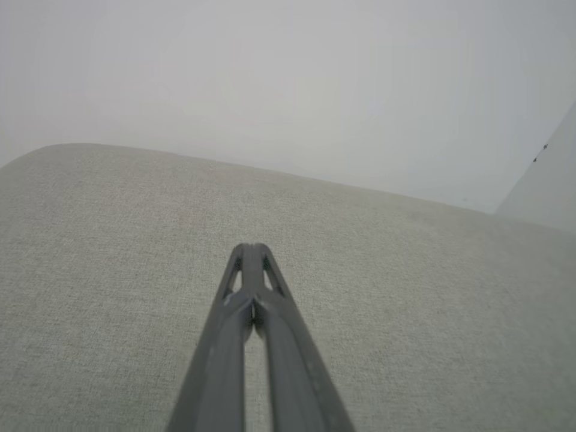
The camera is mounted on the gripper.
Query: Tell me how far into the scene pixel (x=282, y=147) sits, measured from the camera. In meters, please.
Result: 0.655 m.
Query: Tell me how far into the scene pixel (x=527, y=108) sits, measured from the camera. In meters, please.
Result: 0.685 m.
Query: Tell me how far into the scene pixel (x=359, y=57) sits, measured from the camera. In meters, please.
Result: 0.568 m.
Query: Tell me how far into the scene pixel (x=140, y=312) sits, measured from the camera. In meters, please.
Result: 0.209 m.
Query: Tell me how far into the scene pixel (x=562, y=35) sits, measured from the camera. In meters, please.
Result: 0.599 m.
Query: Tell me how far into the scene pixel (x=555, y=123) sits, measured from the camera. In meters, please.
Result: 0.718 m.
